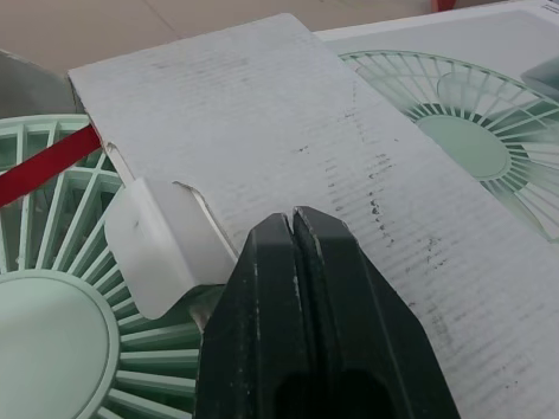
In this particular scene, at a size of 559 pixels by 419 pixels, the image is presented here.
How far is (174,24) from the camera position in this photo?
1.096ft

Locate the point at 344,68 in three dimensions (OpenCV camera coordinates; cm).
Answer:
(2.0, -4.4, 14.4)

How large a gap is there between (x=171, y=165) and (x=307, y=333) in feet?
0.204

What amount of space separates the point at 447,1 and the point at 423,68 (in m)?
0.283

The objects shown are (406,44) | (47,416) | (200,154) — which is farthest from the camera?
(406,44)

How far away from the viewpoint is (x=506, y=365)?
0.297 ft

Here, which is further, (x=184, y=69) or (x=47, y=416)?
(x=184, y=69)

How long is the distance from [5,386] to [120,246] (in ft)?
0.109

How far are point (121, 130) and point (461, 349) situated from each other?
0.093 meters

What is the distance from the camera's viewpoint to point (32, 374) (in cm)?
8.7

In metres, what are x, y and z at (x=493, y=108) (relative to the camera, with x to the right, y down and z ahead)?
(0.071, -0.034, 0.155)

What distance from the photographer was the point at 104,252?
0.103m

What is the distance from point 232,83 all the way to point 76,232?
61 mm

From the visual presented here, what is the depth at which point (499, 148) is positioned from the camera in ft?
0.468

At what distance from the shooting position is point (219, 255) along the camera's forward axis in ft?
0.318

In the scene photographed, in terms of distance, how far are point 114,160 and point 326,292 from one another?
0.070 meters

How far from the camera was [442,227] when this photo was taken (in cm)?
11.4

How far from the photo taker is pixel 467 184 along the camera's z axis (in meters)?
0.125

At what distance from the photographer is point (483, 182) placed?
0.130 meters

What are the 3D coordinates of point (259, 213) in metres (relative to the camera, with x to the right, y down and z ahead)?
(-0.005, 0.001, 0.108)

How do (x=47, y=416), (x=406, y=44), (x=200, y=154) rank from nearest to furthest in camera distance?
(x=47, y=416) → (x=200, y=154) → (x=406, y=44)

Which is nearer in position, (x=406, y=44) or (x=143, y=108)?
(x=143, y=108)

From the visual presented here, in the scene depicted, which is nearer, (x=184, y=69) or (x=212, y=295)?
(x=212, y=295)
